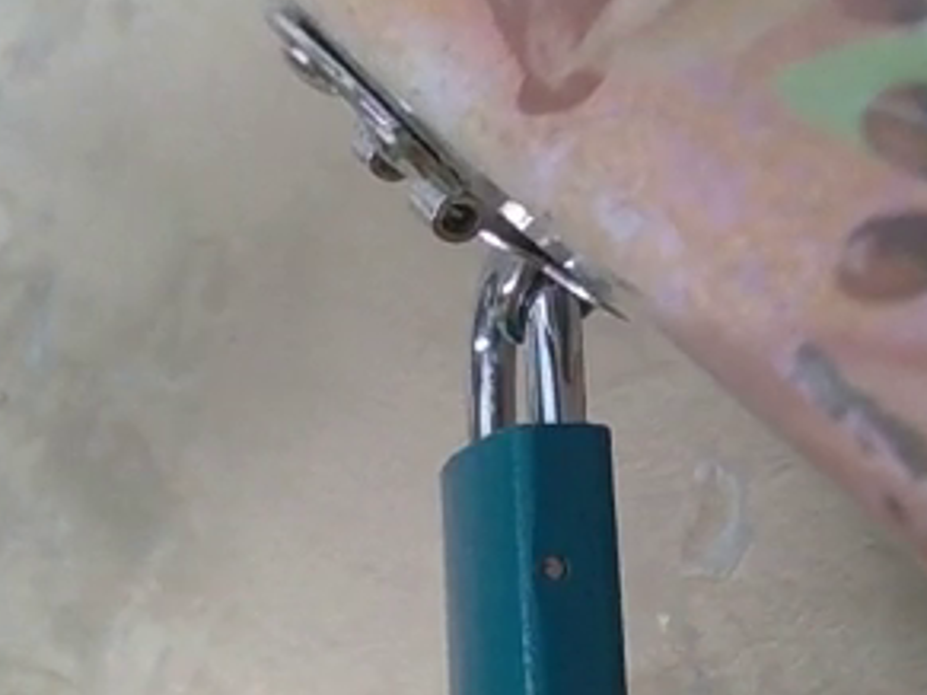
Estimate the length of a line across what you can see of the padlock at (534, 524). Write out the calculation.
Real span ≈ 1.2 cm
Edges: (446, 529), (612, 520)
Span in pixels = √((612 - 446)² + (529 - 520)²) = 166 px
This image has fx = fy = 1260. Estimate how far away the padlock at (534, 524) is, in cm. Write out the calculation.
Depth = focal length × real span / span in pixels = 1260 × 1.2 / 166 = 9.1 cm
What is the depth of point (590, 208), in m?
0.076
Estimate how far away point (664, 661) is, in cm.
14.3
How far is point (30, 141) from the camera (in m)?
0.366
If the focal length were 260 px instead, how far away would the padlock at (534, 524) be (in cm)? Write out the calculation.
Depth = focal length × real span / span in pixels = 260 × 1.2 / 166 = 1.9 cm
